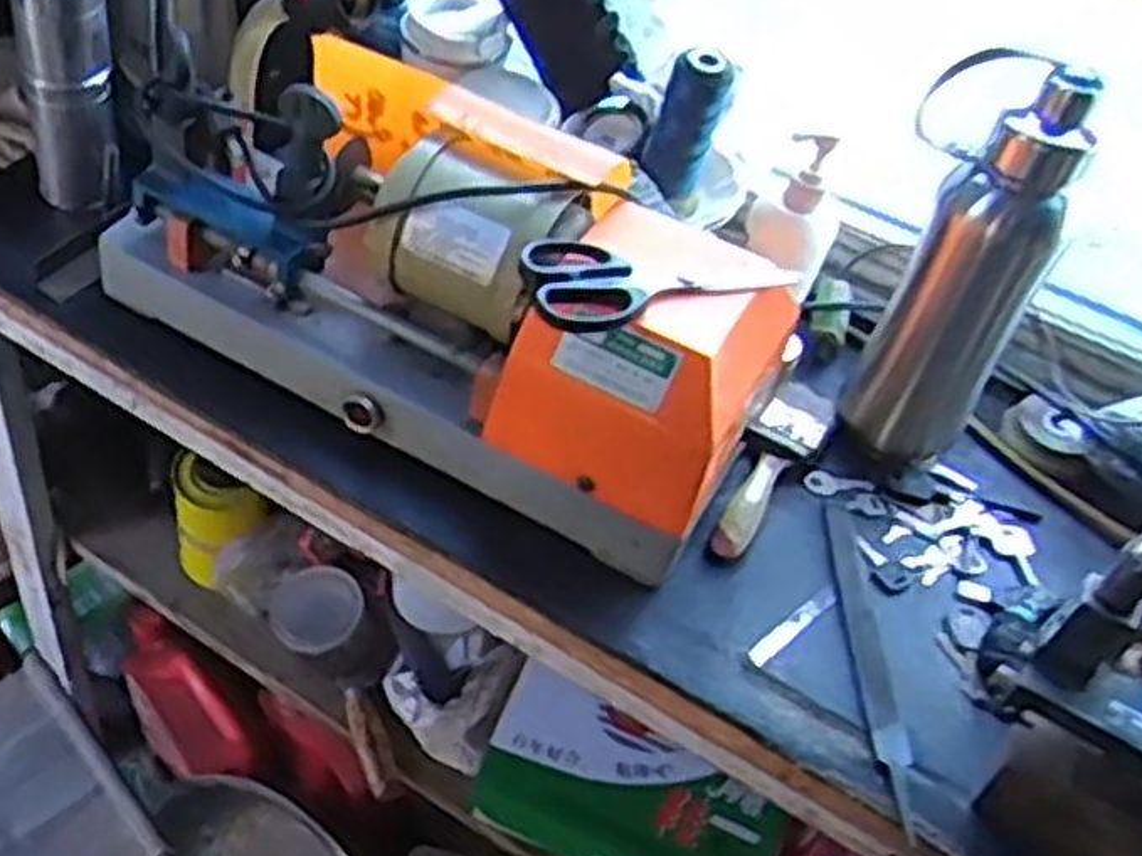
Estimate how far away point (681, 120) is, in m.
0.81
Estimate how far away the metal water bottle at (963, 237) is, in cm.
72.3
